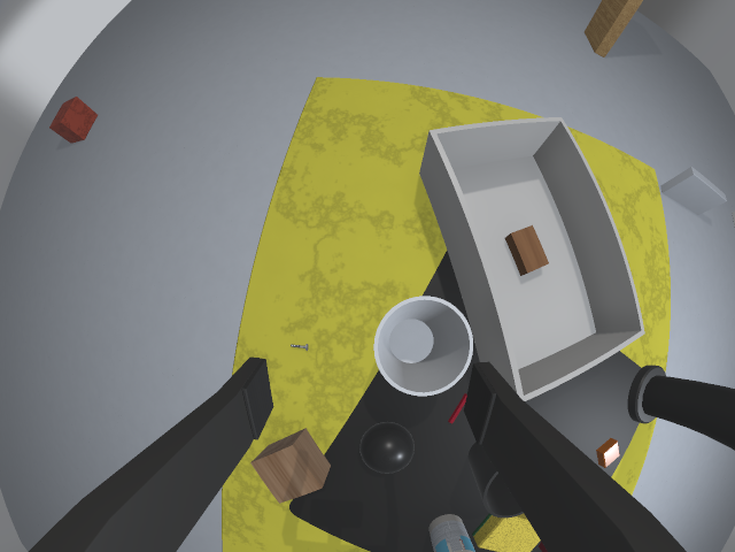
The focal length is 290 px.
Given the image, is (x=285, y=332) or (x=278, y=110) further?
(x=278, y=110)

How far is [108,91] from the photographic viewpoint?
4.367ft

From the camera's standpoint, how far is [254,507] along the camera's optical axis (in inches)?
11.08

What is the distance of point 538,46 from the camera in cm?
118.3

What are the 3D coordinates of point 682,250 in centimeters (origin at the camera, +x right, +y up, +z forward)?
(173.2, 14.2, 92.6)

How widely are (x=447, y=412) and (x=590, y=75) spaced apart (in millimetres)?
2102

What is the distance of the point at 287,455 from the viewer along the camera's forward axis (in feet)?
0.80

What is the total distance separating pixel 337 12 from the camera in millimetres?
1276

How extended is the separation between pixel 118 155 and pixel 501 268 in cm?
194.3

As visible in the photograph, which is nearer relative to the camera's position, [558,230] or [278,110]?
[558,230]

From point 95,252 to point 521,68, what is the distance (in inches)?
97.00

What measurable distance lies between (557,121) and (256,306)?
425 millimetres

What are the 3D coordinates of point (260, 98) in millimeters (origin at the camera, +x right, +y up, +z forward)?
(-511, 845, 1151)

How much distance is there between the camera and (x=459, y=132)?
0.27m

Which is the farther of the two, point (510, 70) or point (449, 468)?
point (510, 70)

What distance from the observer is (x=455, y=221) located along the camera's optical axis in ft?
0.90

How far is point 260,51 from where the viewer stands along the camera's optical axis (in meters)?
1.23
